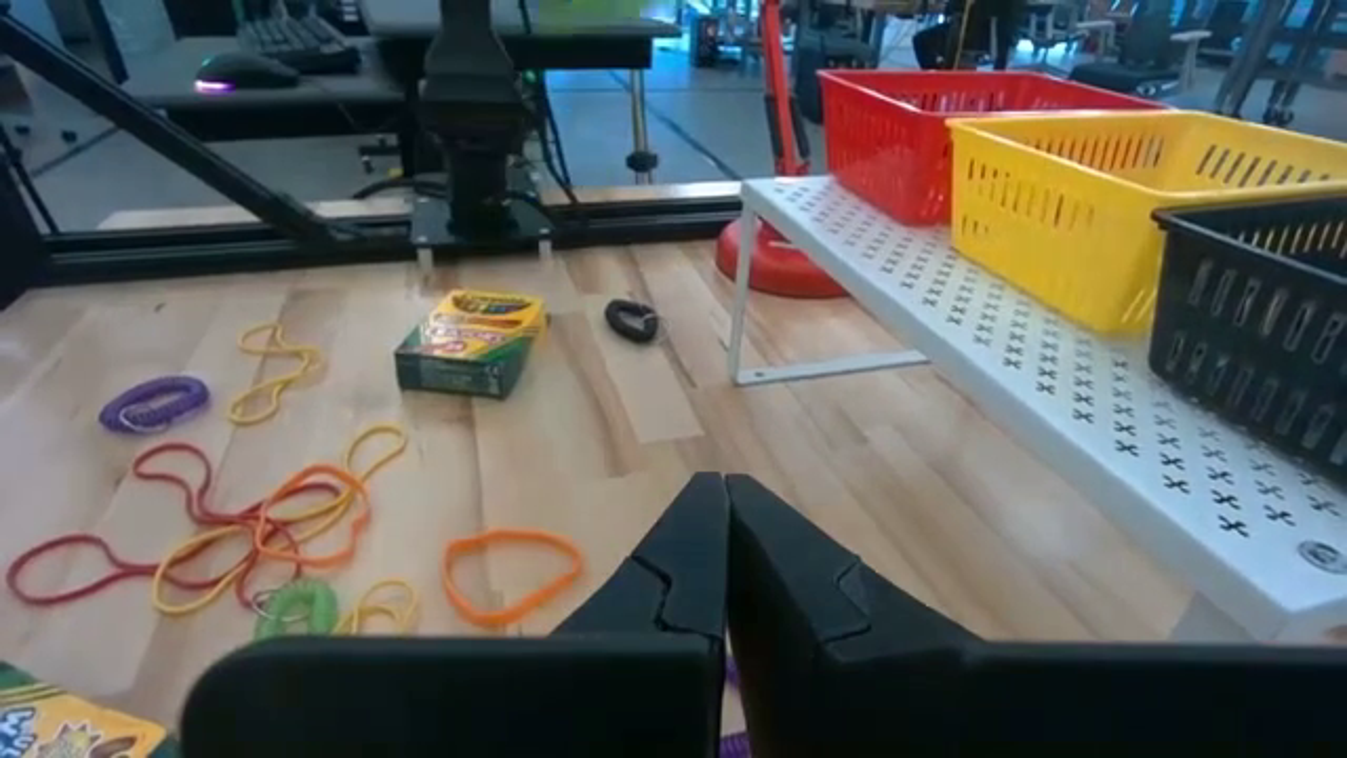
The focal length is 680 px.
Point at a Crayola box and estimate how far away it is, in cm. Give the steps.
Location: (459, 354)
Endpoints: (408, 336), (530, 347)
Size in pixels = √((530 − 408)² + (347 − 336)²) = 122 px
Actual size ≈ 7.9 cm
Depth = focal length × actual size ÷ size in pixels = 680 × 7.9 ÷ 122 = 44.0 cm
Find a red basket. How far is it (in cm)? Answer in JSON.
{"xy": [887, 106], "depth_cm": 32.5}
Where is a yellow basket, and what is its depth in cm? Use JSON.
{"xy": [1063, 177], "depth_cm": 24.4}
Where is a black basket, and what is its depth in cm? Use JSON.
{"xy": [1251, 308], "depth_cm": 19.1}
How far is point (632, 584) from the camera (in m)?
0.069
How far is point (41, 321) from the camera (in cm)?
50.5
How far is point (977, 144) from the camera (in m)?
0.281
